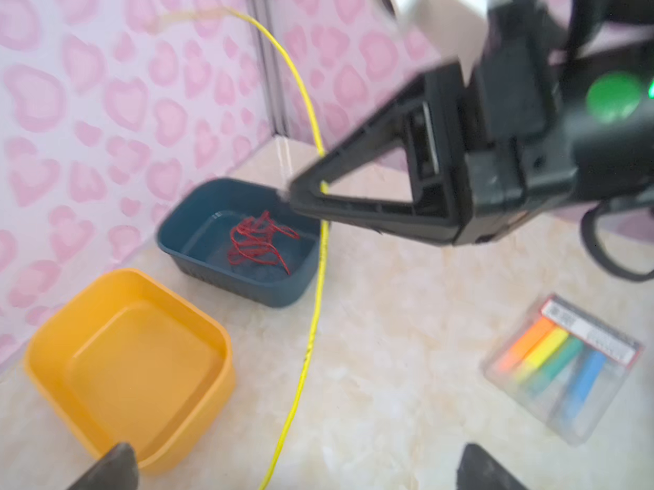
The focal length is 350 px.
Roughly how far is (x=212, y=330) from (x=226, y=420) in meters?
0.10

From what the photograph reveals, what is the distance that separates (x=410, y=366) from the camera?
16.32 inches

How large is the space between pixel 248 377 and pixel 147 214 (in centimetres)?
35.2

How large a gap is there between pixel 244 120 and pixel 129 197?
0.28 meters

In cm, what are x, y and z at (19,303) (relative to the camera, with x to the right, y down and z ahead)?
(-44.1, 7.8, 46.2)

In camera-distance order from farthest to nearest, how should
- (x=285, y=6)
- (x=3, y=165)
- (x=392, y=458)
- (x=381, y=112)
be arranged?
(x=285, y=6), (x=3, y=165), (x=392, y=458), (x=381, y=112)

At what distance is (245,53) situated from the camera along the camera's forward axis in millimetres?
683

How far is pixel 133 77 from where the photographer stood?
0.52 m

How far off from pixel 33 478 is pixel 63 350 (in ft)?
0.45

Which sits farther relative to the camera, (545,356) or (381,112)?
(545,356)

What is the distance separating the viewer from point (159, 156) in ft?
1.93

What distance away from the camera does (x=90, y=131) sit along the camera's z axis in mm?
483

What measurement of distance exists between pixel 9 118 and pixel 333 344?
47.2 centimetres

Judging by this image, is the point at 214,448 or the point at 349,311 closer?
the point at 214,448

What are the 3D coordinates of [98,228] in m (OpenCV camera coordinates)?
(-0.365, -0.023, 0.531)

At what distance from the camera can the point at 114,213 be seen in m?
0.55

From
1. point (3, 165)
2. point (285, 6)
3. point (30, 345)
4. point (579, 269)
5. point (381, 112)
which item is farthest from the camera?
point (285, 6)

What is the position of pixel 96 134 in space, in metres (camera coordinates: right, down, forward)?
(-0.337, -0.149, 0.491)

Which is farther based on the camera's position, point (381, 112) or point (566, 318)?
point (566, 318)

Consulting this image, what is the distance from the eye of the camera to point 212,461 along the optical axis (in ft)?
1.16

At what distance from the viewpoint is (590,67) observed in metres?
0.14

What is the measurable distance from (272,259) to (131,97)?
0.31 metres

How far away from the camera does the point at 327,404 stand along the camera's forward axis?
0.39 meters
